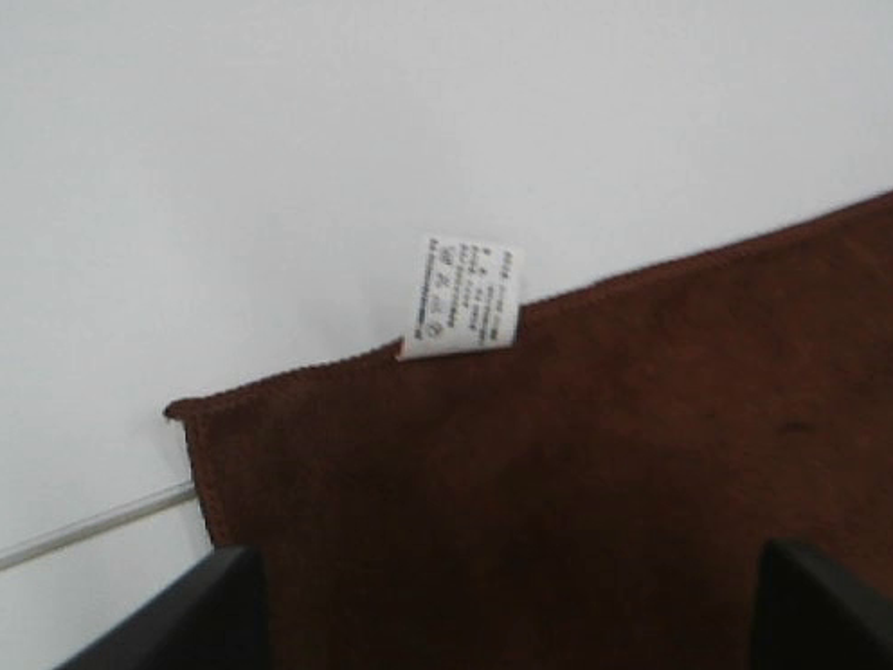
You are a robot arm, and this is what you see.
State the distance between the gripper fingertips and the brown towel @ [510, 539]. Answer in a sentence. Answer: The fingertips are 104 mm from the brown towel.
